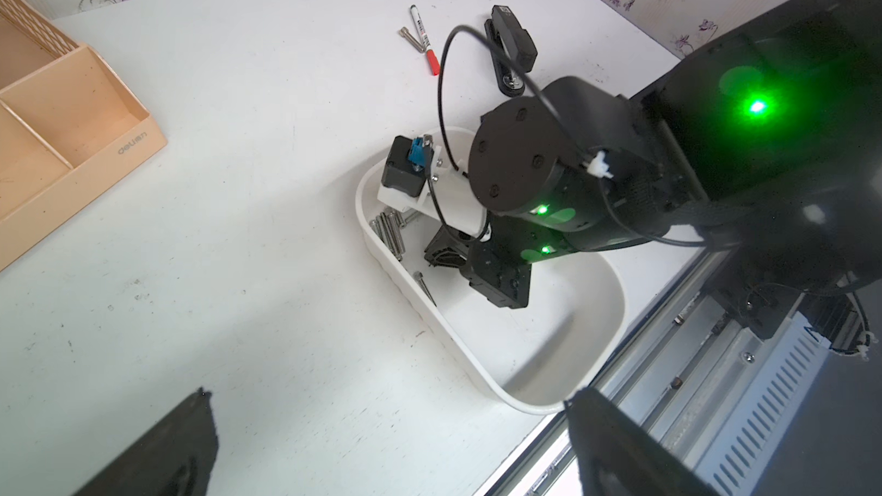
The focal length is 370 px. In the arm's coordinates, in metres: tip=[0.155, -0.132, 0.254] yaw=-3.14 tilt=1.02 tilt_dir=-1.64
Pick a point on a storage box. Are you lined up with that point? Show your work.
Storage box: pixel (16, 125)
Where the gripper would land if lowered straight down: (360, 428)
Offset right in the image ≈ -0.321 m
Offset up in the image ≈ 0.217 m
Image right, in the arm's axes = (cos(yaw), sin(yaw)) = (cos(-3.14), sin(-3.14)) = (-1.000, -0.002)
Image up, in the arm's axes = (-sin(yaw), cos(yaw)) = (0.002, -1.000)
Move = offset right × image right + offset up × image up = -0.321 × (-1.000, -0.002) + 0.217 × (0.002, -1.000) = (0.321, -0.216) m
Target = tip + move = (0.155, -0.132) + (0.321, -0.216) = (0.476, -0.348) m
Length of the move = √(0.321² + (-0.216)²) = 0.387 m
Lined up (within 0.02 m)? 0.387 ≥ 0.02, so no
